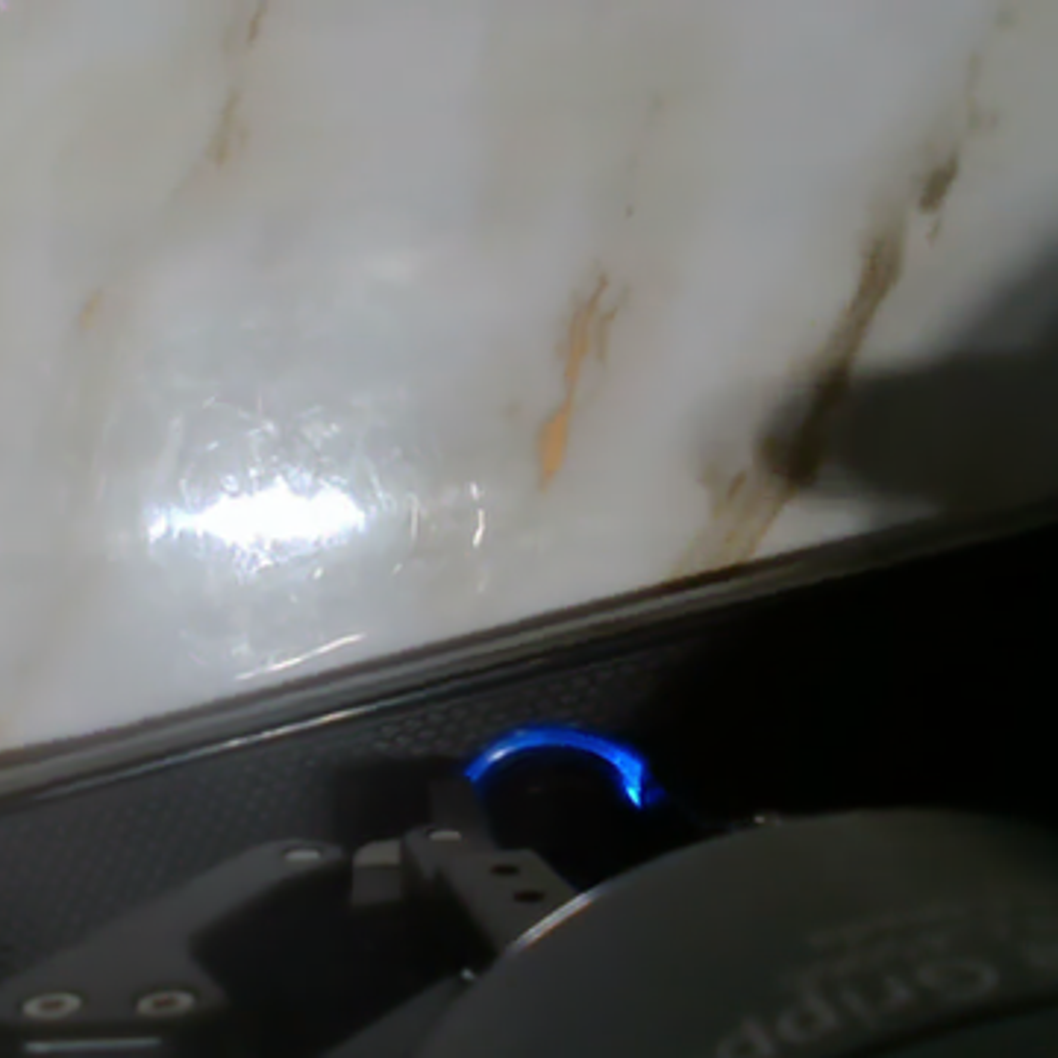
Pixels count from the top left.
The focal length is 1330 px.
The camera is 27.5 cm above the table.
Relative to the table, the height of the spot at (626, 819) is 7.2 cm.
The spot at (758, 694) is 7.0 cm above the table.
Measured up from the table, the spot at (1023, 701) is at 6.8 cm.
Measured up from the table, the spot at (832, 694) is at 6.9 cm.
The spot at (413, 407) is 0.0 cm above the table.
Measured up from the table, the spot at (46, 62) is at 0.0 cm.
